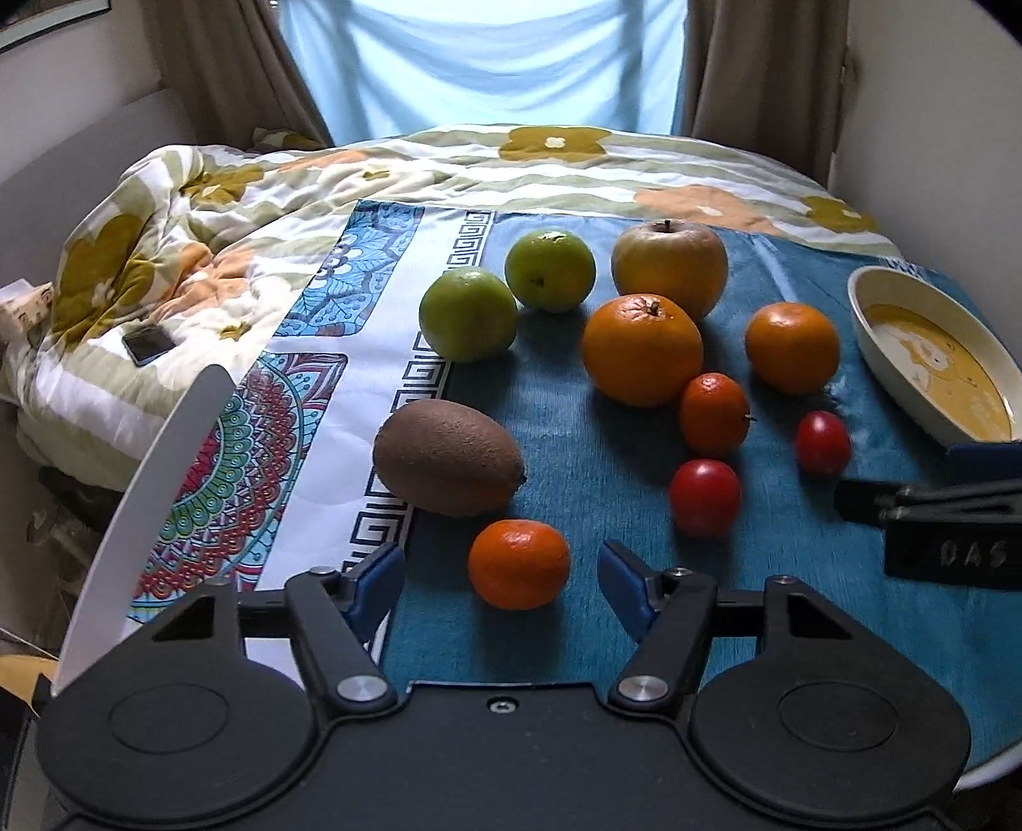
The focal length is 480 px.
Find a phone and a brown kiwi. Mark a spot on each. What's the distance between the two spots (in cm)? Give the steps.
Phone: pixel (147, 341), depth ≈ 63.9 cm
Brown kiwi: pixel (441, 457), depth ≈ 18.7 cm
Gap in the image plane ≈ 61.5 cm
Depth gap = 63.9 − 18.7 = 45.2 cm
Straight-line distance = √(gap in the image plane² + depth gap²) = √(61.5² + 45.2²) = 76.3 cm
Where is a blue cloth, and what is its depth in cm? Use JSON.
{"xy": [601, 459], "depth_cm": 22.3}
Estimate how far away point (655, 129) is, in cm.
133.6
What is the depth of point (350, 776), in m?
0.044
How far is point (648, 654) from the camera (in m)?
0.071
